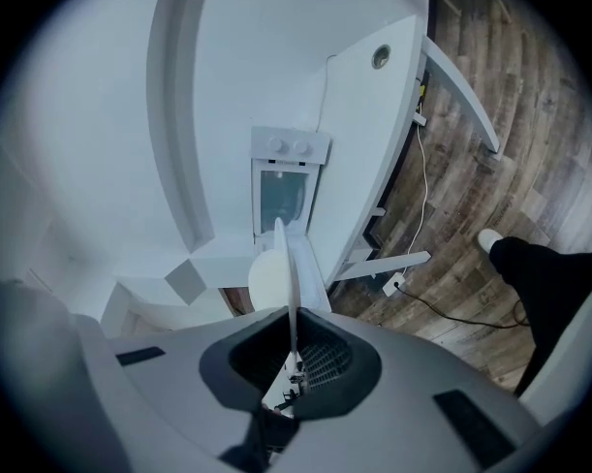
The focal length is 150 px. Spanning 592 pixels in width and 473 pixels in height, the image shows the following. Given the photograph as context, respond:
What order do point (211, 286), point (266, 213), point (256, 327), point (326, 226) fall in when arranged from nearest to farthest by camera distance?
1. point (256, 327)
2. point (326, 226)
3. point (266, 213)
4. point (211, 286)

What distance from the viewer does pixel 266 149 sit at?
15.14 inches

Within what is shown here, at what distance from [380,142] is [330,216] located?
266mm

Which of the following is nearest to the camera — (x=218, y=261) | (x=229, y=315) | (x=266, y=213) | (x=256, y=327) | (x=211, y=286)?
(x=256, y=327)

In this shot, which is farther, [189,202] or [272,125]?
[189,202]

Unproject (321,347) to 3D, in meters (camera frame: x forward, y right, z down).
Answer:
(0.079, 0.015, 0.070)

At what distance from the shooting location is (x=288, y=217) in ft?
2.018

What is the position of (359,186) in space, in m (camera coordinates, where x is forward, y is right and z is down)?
(0.312, 0.148, -0.116)

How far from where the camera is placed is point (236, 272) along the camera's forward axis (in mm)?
1009

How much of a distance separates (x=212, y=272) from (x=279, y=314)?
1.072m

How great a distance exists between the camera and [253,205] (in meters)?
0.529

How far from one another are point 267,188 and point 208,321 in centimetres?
205.8

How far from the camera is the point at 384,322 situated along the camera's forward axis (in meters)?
1.067

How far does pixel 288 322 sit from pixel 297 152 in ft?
1.462

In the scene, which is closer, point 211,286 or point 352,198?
point 352,198

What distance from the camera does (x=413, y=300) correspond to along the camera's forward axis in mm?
826

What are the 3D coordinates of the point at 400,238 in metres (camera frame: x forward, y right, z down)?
(0.958, 0.786, 0.021)

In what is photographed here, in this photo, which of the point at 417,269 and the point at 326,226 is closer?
the point at 326,226

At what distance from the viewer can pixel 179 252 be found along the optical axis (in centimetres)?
81.7

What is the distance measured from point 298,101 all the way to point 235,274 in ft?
3.717

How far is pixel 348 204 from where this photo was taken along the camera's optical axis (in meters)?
0.366

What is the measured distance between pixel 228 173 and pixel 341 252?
27.91 inches

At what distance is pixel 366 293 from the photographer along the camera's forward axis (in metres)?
1.319
